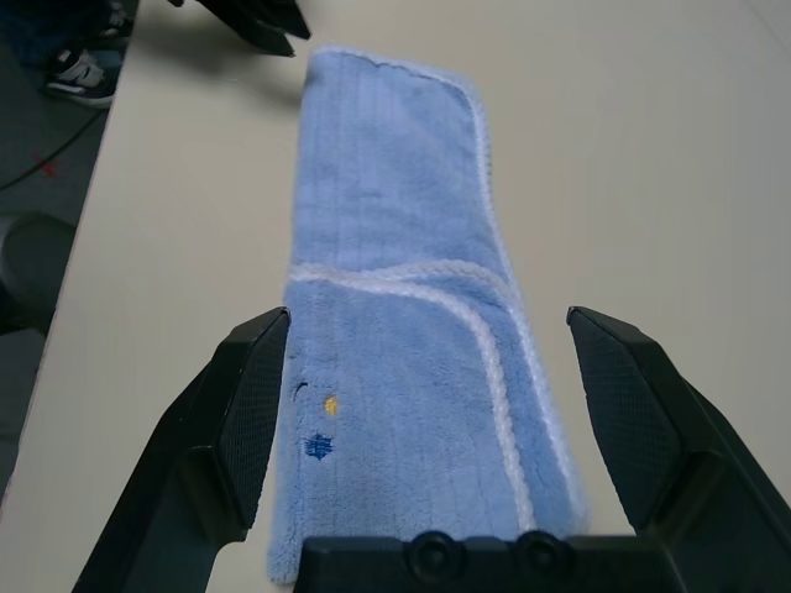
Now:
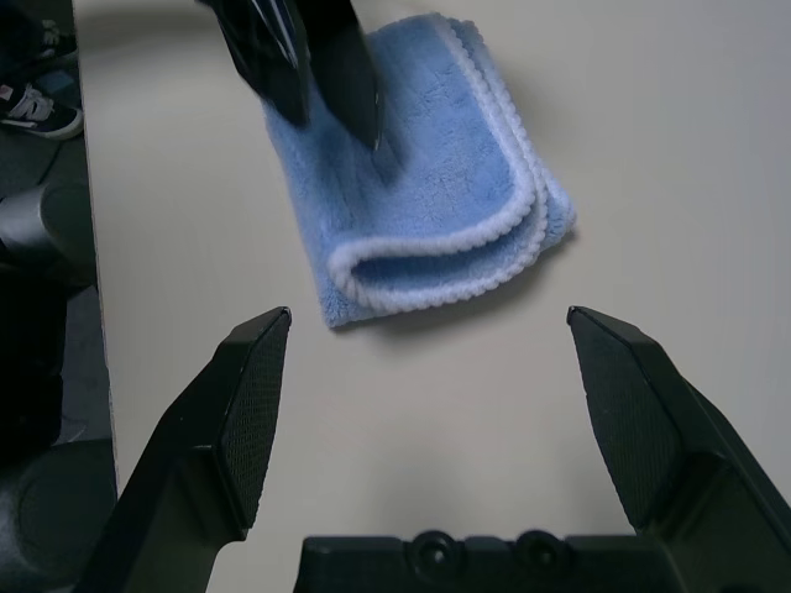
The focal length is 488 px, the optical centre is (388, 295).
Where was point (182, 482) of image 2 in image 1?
on the gripper
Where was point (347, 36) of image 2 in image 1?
moved
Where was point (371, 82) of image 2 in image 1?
moved
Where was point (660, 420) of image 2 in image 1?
on the gripper
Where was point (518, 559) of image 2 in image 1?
on the gripper
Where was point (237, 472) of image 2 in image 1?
on the gripper
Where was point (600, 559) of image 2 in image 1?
on the gripper
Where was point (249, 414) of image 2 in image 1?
on the gripper
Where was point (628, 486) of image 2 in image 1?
on the gripper
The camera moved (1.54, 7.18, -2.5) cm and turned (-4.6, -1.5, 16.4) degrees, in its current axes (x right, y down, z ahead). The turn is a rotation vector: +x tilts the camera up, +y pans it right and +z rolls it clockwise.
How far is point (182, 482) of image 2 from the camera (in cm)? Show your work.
Same point in image 1: it moves with the camera, so can't triangulate
Depth ≈ 7.4 cm
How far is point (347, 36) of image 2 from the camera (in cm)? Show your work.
Same point in image 1: it moved, so can't triangulate
Depth ≈ 19.6 cm
